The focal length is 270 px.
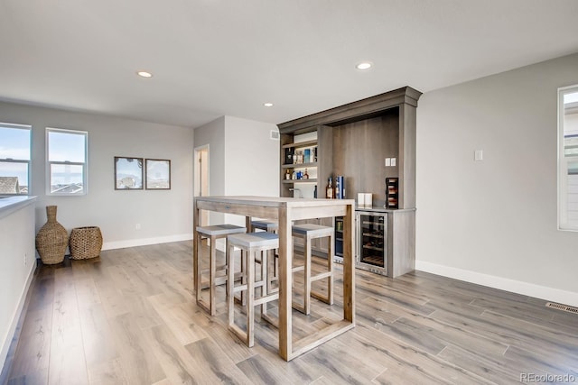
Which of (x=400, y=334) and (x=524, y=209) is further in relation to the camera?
(x=524, y=209)

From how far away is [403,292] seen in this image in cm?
296

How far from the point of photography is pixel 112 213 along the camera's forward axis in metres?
5.04

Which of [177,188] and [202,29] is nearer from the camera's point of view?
[202,29]

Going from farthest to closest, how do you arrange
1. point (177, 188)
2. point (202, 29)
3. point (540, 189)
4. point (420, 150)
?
point (177, 188) > point (420, 150) > point (540, 189) > point (202, 29)

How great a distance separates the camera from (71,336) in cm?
208

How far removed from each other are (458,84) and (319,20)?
2226mm

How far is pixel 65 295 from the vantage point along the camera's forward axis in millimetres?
2893

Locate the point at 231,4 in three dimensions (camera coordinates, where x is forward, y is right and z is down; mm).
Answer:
(1923, -402, -1317)

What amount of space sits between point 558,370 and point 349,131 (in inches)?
147

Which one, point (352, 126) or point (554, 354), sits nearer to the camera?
point (554, 354)

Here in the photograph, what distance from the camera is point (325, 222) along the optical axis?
467 cm

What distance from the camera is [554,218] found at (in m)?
2.72

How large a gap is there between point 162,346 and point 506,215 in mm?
3560

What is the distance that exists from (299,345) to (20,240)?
290 centimetres

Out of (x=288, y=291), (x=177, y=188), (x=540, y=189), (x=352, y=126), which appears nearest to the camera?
(x=288, y=291)

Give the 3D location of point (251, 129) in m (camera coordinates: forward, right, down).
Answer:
(5.15, -0.70, -1.19)

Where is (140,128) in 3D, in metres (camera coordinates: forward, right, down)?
(5.32, -2.88, -1.24)

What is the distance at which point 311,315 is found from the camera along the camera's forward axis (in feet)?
7.99

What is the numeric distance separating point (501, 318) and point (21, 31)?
4.67 metres

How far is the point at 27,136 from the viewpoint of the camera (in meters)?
4.31

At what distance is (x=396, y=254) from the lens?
3.49m

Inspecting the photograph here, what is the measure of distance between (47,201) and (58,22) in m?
3.53
